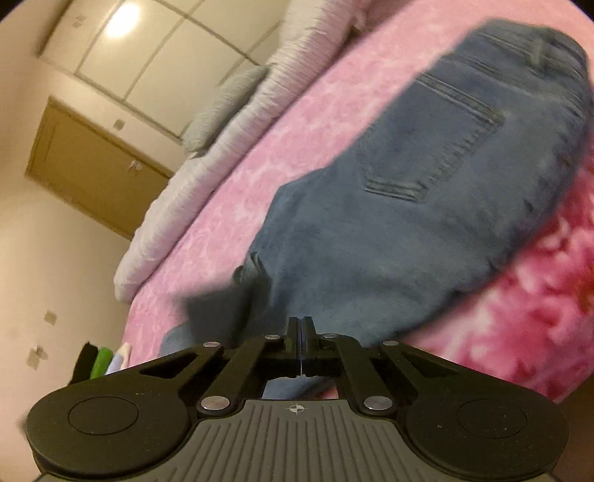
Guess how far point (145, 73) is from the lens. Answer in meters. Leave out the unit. 1.517
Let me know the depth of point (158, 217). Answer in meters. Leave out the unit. 0.941
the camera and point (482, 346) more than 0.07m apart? yes
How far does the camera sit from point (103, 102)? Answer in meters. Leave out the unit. 1.518
